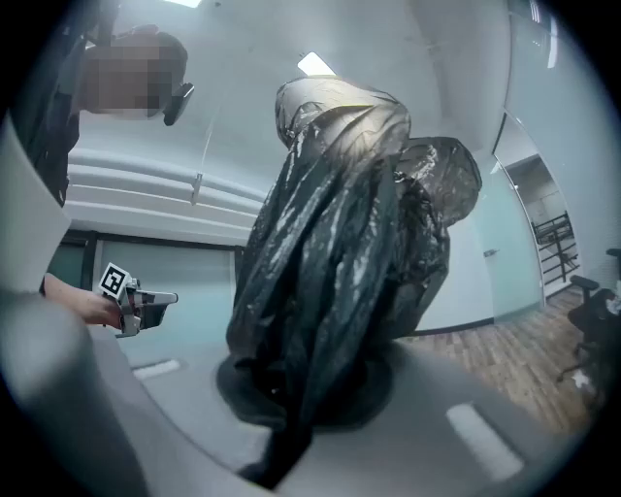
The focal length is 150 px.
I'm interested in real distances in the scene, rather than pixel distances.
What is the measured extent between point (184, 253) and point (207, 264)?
294 mm

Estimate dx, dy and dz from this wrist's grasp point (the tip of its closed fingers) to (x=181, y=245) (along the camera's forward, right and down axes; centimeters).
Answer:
(126.4, -151.0, -9.0)

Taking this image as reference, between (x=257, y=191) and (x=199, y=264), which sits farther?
(x=199, y=264)

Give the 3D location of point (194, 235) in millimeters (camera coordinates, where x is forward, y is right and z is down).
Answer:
(1329, -1272, -140)

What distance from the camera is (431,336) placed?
1.667m

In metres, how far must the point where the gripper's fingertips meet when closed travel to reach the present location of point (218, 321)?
1.905

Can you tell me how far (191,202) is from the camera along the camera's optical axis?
109.0 centimetres

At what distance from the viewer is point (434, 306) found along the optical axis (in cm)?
177.0

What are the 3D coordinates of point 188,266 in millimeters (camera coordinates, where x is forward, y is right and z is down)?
(1380, -1418, 209)

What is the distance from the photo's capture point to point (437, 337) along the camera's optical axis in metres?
1.571

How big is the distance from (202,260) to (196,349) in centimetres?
103.1

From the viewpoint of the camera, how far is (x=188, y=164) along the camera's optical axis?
2.949 ft

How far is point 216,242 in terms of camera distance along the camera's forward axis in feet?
5.274

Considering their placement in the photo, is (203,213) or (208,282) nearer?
(203,213)

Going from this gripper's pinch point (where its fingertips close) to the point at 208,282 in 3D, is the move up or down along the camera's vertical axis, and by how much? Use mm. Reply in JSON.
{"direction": "down", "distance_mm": 359}

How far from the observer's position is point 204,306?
1.384m

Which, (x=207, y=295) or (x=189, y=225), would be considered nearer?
(x=189, y=225)

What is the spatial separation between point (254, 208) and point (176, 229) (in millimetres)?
844

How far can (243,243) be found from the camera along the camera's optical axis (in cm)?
180.5

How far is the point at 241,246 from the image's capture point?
1.868m

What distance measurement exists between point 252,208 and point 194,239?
774 millimetres

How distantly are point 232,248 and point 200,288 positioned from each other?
66.1 centimetres

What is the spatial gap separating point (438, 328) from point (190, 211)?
11.727 ft

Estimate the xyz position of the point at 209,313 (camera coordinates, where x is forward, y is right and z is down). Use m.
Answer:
(1.398, -1.186, 0.747)
